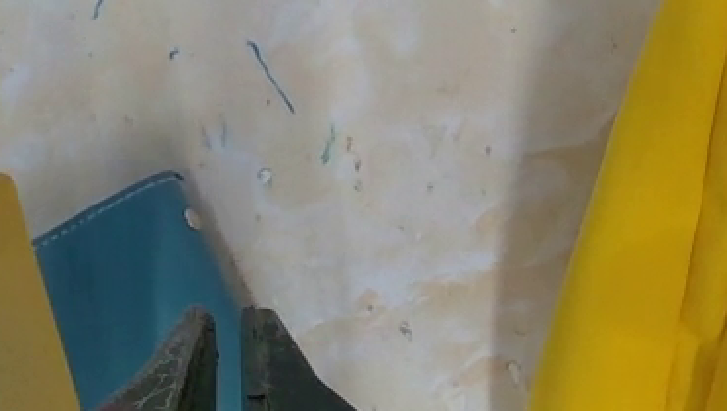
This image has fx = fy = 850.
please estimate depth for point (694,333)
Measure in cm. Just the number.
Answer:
18.2
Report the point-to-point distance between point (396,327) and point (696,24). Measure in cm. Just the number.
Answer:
10.9
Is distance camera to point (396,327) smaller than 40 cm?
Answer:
Yes.
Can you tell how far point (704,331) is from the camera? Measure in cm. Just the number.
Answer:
18.1
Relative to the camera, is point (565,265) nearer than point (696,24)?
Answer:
No.
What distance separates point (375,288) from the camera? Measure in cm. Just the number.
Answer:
23.4
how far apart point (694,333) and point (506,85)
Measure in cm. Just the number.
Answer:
8.2
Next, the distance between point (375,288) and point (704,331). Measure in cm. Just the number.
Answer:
8.4
